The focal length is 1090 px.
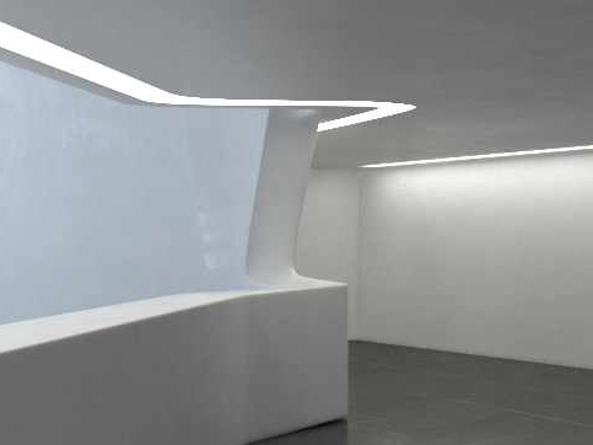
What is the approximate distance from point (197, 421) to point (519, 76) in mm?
4570

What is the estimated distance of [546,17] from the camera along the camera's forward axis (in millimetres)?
7870

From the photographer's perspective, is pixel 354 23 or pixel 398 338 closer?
pixel 354 23

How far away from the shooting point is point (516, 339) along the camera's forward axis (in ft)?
67.6

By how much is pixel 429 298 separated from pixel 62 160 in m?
8.11

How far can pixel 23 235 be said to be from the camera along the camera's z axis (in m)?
19.9

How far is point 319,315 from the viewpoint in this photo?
1340 centimetres

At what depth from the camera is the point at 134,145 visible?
1858 centimetres

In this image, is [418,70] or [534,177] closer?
[418,70]

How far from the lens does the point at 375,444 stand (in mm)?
12164

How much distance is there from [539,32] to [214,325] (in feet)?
14.3

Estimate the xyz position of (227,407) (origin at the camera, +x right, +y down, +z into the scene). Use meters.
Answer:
(-0.72, 1.93, 11.35)

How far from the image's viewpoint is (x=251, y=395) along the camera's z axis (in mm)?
12266

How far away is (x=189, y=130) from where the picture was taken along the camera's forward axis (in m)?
17.8

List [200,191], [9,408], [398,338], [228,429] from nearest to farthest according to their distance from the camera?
[9,408] < [228,429] < [200,191] < [398,338]

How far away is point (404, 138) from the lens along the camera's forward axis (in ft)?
56.1

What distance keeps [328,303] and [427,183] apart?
9.63 meters

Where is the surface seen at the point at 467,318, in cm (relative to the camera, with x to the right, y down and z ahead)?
(341, 193, 2171)

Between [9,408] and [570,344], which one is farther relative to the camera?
[570,344]

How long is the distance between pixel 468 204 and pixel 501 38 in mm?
13217

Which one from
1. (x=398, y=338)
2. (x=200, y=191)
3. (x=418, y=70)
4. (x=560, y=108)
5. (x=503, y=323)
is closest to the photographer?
(x=418, y=70)

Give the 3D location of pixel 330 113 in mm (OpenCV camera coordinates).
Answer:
(431, -1359, 13629)

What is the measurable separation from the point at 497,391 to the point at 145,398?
29.1ft
